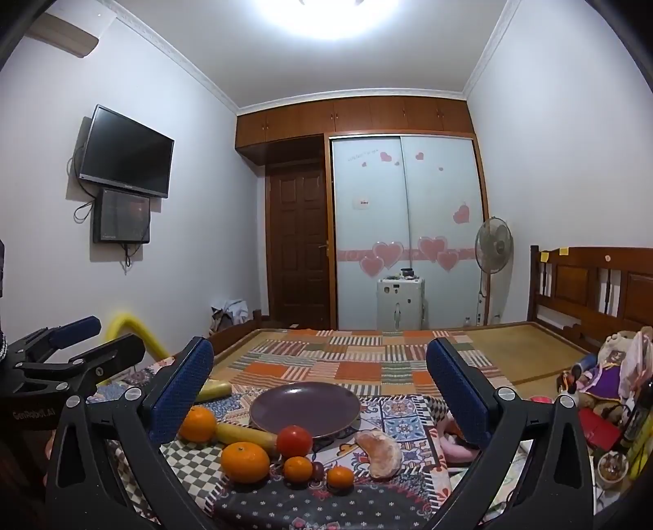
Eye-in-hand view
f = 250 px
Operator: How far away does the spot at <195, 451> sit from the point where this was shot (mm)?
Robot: 277
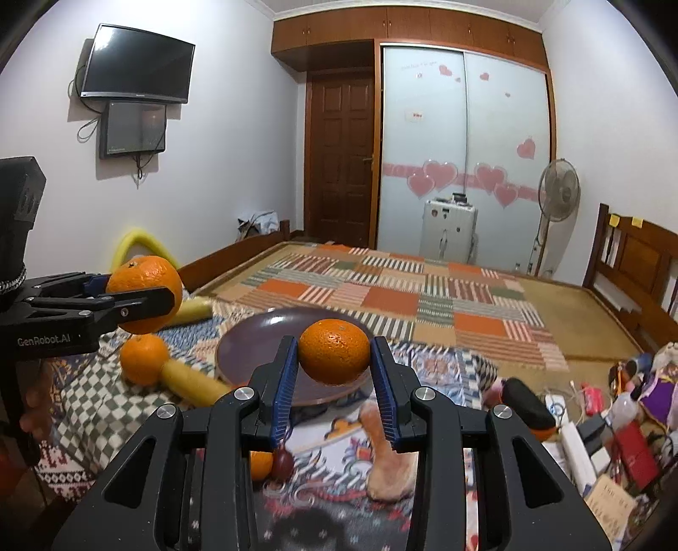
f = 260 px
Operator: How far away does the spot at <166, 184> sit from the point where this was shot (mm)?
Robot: 1265
